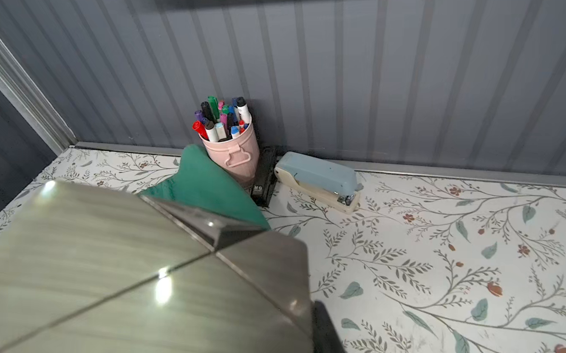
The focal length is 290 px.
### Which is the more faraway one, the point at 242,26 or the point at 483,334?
The point at 242,26.

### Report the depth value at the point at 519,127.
Approx. 17 inches.

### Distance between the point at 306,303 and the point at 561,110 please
Approx. 21 inches.

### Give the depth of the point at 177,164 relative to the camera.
Approx. 24 inches.

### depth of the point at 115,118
Approx. 26 inches.

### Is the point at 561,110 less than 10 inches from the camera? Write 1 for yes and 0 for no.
0

